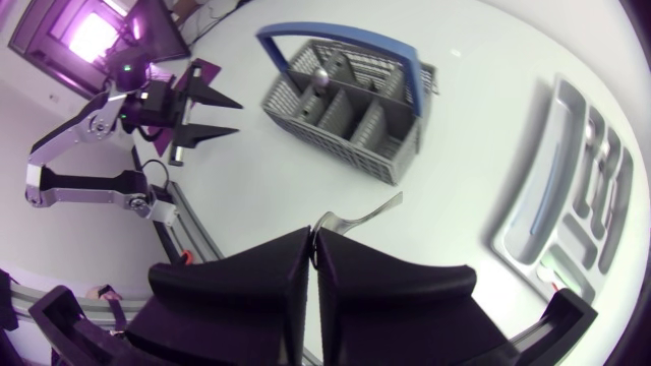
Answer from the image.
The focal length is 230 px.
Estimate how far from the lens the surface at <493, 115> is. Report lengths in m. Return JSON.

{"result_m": 0.305}

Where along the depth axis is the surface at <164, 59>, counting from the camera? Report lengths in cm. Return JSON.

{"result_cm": 90.7}

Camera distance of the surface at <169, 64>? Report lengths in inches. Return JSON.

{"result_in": 34.8}

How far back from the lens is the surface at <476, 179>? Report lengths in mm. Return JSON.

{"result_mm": 293}

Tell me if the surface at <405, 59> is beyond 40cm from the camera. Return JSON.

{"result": false}

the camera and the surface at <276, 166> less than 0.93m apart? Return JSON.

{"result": true}

